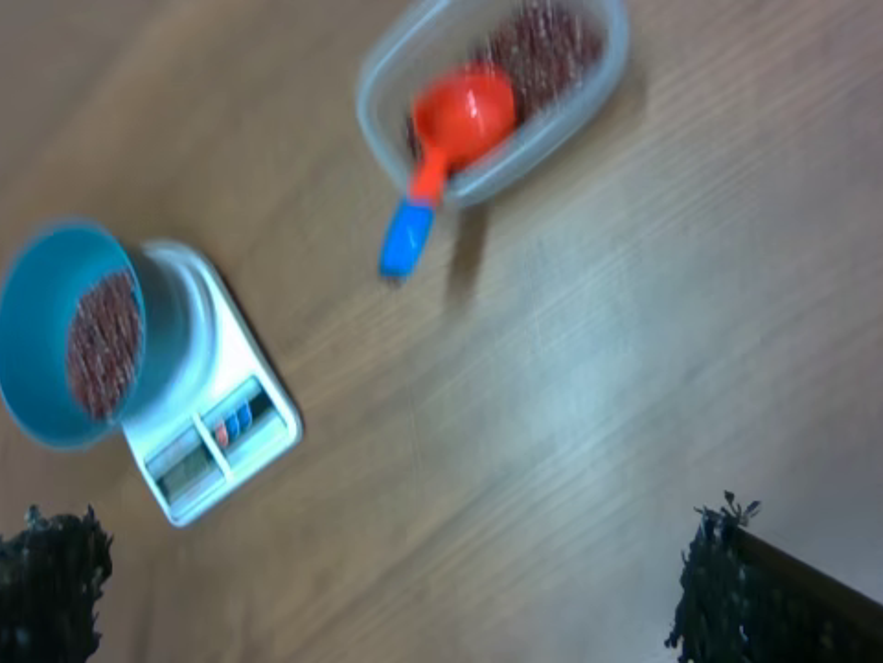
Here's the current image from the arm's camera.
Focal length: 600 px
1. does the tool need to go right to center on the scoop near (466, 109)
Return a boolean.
True
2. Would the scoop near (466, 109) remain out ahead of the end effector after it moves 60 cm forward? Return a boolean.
False
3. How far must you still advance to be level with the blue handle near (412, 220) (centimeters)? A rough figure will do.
Around 27 cm.
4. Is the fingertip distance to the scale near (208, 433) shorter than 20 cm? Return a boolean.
False
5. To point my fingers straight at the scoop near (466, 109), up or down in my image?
Up.
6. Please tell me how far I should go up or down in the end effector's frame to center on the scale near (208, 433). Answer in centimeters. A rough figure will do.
Down: 21 cm.
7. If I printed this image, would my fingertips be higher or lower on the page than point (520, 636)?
Higher.
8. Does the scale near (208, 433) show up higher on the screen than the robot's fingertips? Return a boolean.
True.
